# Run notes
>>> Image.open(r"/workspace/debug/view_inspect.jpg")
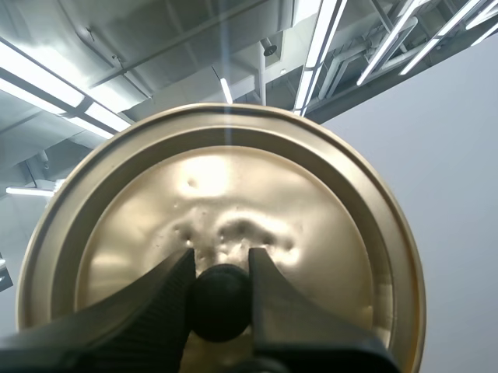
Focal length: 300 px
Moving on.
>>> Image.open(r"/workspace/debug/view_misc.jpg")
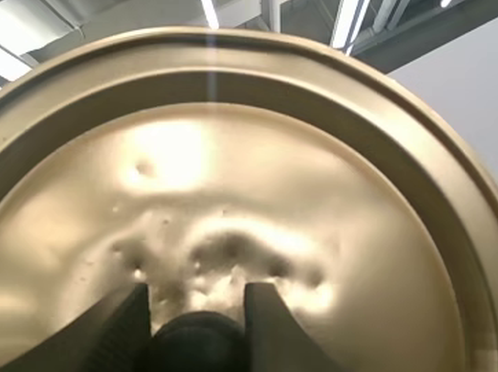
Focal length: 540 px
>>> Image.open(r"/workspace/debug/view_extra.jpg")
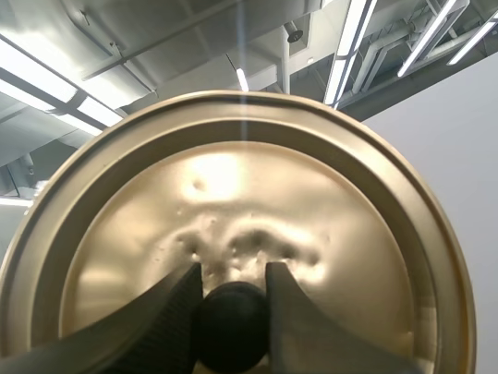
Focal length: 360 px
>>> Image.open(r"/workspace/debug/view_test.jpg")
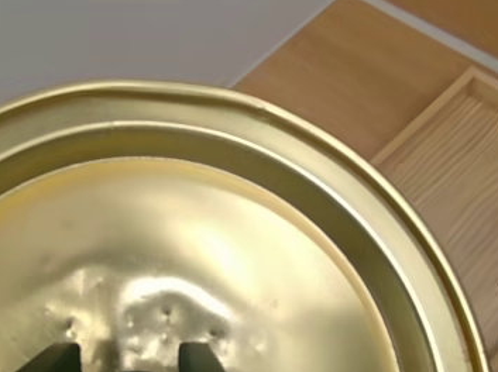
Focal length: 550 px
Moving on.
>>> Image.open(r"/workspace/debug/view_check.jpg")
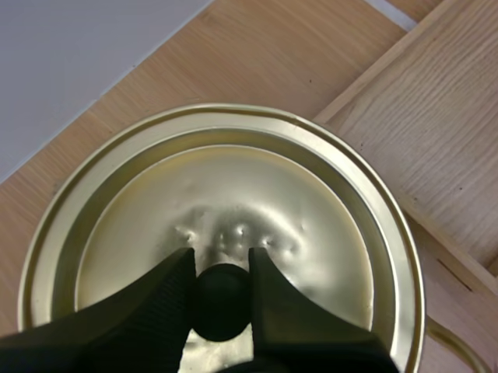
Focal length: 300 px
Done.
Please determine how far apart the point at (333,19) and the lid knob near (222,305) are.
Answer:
Close to 24.7 cm.
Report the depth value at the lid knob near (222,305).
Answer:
11.3 cm, roughly.
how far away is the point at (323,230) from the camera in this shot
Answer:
Depth: 14.7 cm.
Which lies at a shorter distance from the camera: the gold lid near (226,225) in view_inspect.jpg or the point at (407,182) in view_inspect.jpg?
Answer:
The gold lid near (226,225) in view_inspect.jpg is nearer.
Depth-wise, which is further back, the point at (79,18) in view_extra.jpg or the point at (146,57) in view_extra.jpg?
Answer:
Farther: the point at (146,57) in view_extra.jpg
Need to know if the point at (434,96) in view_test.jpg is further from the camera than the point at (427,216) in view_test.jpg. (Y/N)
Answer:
Y
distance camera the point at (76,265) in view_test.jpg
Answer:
Estimated at 14.5 cm.
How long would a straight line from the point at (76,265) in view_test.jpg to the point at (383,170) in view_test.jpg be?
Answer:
Close to 33.2 cm.
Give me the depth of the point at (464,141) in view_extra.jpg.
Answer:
Its depth is about 57.5 cm.
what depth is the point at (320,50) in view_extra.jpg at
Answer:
Roughly 339.5 cm from the viewpoint.
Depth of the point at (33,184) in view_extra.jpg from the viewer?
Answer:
About 335.5 cm from the camera.
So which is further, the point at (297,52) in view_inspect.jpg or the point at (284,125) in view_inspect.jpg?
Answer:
The point at (297,52) in view_inspect.jpg, by depth.
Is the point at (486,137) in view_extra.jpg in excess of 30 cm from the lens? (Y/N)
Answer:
Y
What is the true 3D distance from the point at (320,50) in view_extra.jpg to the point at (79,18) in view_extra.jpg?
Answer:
My estimate is 216.7 cm.
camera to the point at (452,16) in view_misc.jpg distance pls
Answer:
About 457.3 cm from the camera.
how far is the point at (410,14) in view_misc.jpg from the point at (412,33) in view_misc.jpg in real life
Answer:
16.9 cm
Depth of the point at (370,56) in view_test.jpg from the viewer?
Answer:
Somewhere near 51.3 cm.
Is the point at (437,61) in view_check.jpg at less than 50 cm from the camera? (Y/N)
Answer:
Y
